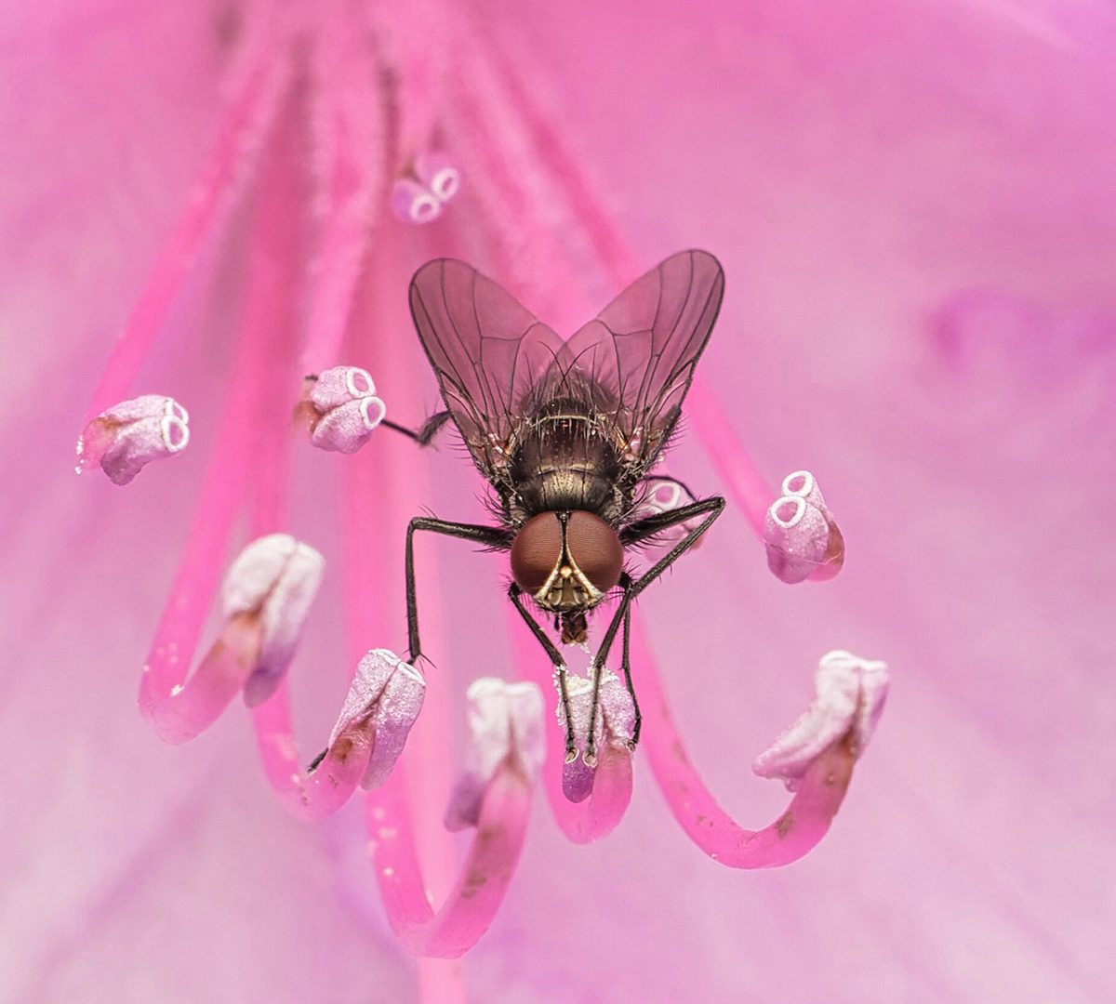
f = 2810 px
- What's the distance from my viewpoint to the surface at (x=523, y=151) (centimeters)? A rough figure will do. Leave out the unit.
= 6
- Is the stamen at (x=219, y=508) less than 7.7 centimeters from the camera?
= yes
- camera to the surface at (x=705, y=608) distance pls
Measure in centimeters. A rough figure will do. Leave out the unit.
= 6
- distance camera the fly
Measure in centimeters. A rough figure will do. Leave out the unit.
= 5
